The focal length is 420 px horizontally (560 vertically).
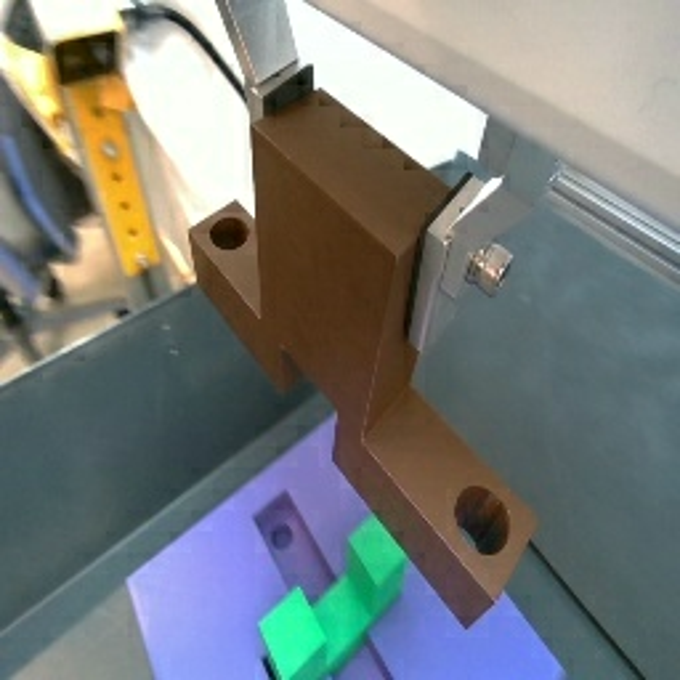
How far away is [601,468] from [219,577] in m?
0.328

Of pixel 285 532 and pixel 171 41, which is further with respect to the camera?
pixel 285 532

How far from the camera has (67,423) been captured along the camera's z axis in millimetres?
332

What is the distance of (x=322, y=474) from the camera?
14.49 inches

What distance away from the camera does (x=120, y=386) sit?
35.0 cm

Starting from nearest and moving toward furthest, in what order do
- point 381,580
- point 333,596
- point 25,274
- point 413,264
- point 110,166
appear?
point 413,264, point 381,580, point 333,596, point 110,166, point 25,274

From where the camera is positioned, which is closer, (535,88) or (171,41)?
(535,88)

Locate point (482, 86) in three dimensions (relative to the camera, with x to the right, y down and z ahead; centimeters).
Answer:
(2.7, -3.4, 7.3)

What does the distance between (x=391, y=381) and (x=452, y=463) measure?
0.034 m

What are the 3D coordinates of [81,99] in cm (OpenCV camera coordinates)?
(-17.9, -12.9, 29.3)

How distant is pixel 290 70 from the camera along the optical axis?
0.135 m

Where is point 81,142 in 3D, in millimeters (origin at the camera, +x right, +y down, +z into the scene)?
(-189, -111, 308)

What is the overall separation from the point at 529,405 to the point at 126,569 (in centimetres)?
39.4

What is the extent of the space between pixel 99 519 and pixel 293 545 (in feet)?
0.579

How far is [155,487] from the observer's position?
0.394 metres

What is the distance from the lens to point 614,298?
1.199 feet

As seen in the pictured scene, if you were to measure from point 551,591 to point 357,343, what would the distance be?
13.50 inches

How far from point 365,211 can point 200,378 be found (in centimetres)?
31.2

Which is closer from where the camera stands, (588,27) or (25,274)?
(588,27)

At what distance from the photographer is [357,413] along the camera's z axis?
154 mm

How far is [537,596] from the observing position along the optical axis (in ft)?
1.200

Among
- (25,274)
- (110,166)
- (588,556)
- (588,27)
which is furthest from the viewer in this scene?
(25,274)

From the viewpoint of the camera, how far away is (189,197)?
363 mm
